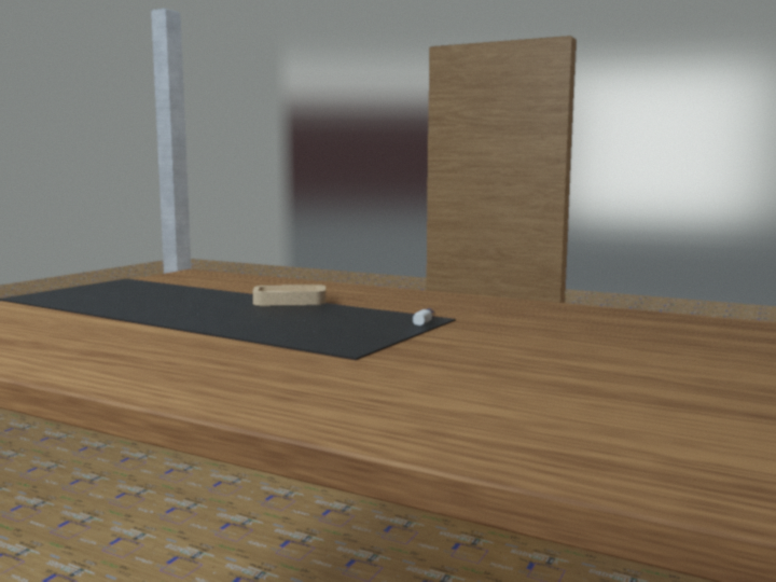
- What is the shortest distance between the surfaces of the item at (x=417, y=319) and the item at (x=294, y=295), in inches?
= 6
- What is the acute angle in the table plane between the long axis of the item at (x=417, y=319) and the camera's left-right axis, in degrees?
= 67
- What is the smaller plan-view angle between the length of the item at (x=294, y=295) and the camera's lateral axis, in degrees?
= 6
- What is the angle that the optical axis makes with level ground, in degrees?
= 10
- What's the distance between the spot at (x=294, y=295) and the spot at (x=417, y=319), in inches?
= 8
